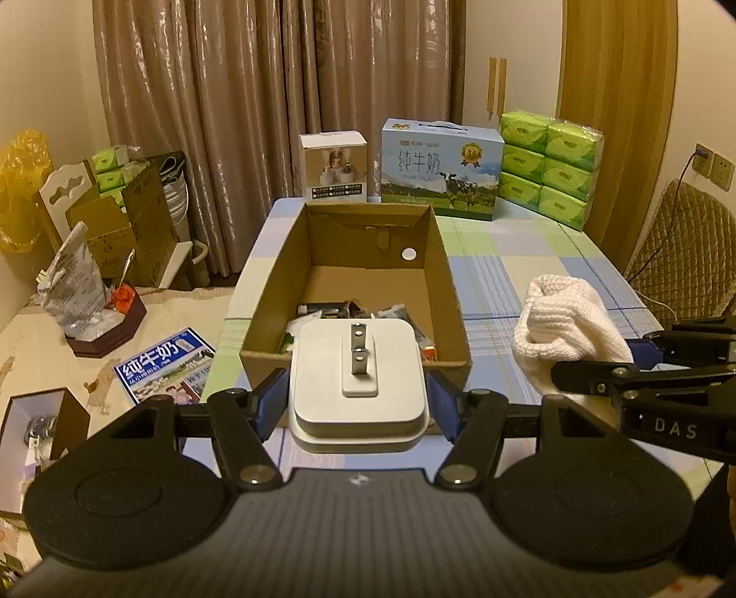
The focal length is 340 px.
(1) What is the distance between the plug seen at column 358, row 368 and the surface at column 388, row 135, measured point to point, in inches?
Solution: 26.7 in
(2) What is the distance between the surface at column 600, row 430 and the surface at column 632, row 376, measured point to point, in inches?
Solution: 3.2 in
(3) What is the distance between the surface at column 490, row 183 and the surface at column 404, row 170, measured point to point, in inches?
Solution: 7.9 in
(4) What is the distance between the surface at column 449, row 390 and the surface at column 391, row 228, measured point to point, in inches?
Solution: 18.9 in
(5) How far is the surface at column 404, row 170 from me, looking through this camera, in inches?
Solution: 29.2 in
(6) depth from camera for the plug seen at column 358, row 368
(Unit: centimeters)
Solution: 13.7 cm
